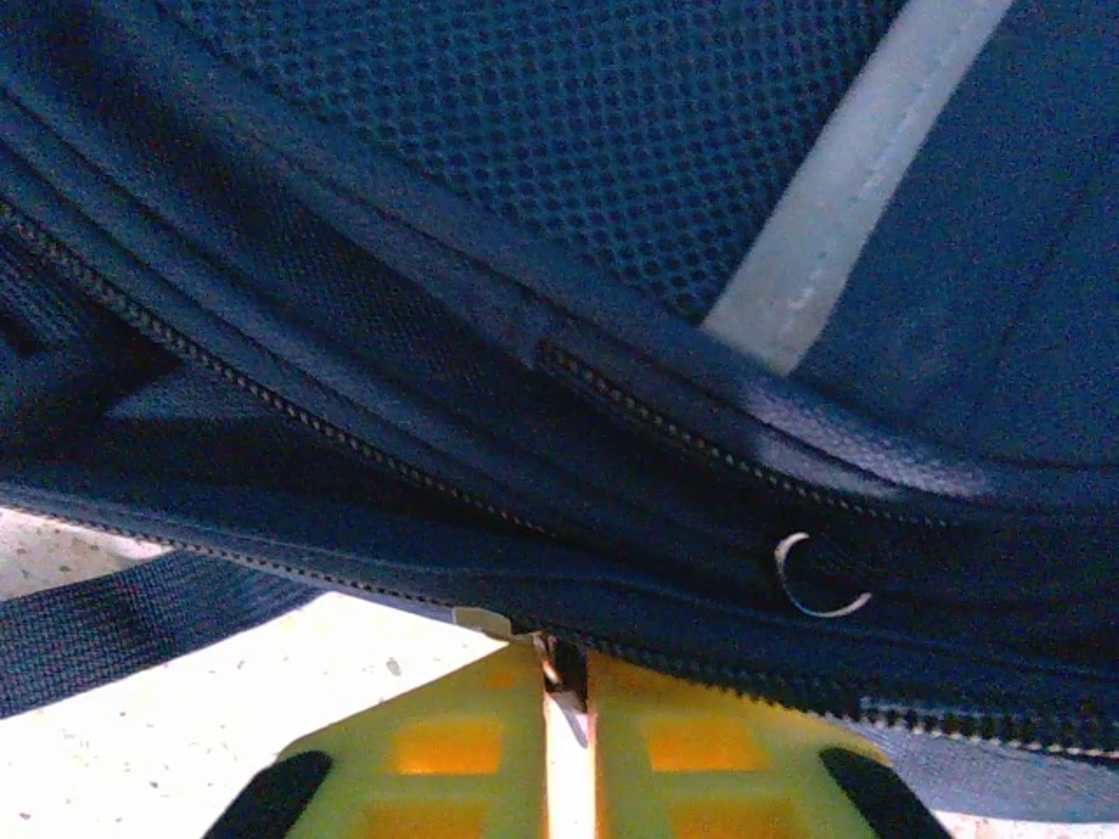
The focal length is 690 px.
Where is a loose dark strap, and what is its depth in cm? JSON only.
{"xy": [123, 621], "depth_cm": 16.1}
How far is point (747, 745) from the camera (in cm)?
6.8
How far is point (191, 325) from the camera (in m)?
0.095
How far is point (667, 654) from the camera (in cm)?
7.6
